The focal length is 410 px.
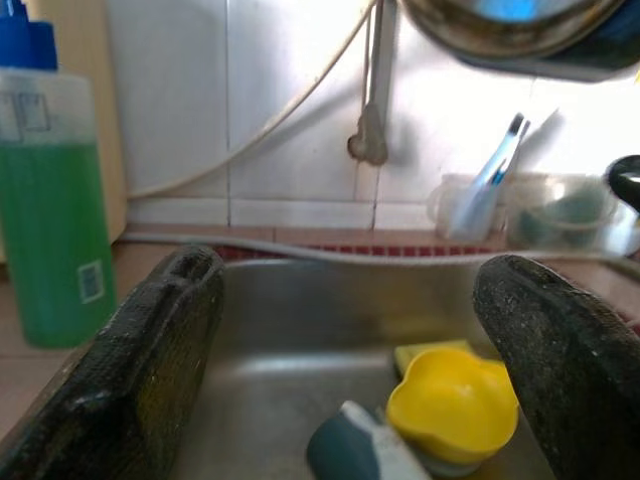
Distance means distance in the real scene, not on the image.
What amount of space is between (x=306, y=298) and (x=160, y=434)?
406 mm

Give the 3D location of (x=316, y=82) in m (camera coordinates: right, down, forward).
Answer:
(-0.004, -0.168, 0.428)

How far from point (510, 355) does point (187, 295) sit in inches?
2.71

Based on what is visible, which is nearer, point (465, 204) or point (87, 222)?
point (87, 222)

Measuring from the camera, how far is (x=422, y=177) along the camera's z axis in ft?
1.767

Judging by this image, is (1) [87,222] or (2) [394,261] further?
(2) [394,261]

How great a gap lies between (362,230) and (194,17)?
31.8 centimetres

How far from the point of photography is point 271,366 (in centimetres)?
47.9

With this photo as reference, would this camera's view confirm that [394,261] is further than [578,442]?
Yes

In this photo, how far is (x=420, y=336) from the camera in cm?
51.3

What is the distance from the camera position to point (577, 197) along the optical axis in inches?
17.72

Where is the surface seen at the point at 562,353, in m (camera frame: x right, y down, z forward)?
(0.043, 0.020, 0.072)

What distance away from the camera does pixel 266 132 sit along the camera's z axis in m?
0.469

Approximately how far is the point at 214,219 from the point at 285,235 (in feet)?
0.312

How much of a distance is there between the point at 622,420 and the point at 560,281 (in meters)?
0.030

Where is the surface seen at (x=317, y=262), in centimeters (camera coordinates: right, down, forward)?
(-0.3, 2.5, 45.9)

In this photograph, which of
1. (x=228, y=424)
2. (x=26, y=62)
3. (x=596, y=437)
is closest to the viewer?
(x=596, y=437)

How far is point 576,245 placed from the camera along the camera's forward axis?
0.470 m

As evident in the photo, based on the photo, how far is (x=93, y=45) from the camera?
0.364m

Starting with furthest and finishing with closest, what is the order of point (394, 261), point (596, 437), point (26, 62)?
point (394, 261) > point (26, 62) > point (596, 437)

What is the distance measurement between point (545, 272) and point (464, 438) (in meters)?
0.341

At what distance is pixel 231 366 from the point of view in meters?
0.458

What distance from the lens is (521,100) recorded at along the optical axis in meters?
0.519
